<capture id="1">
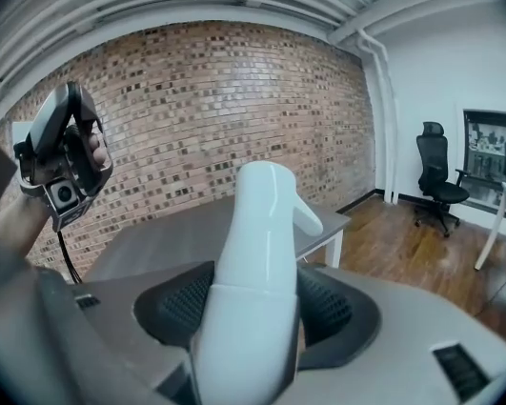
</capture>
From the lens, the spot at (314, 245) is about 17.9 in away.
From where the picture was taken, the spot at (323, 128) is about 53.0 in away.
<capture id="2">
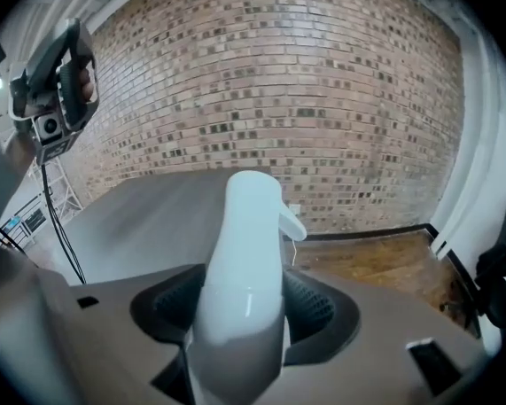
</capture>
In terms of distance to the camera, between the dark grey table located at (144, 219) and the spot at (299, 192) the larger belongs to the spot at (299, 192).
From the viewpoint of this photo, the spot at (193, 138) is 30.3 in away.
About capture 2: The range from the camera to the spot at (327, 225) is 42.3 in.
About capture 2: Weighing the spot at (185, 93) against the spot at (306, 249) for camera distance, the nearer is the spot at (185, 93).
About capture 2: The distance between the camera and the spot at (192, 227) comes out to 14.3 in.
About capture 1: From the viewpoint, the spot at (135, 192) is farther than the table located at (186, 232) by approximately 10.1 in.
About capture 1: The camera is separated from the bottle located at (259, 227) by 3.8 in.
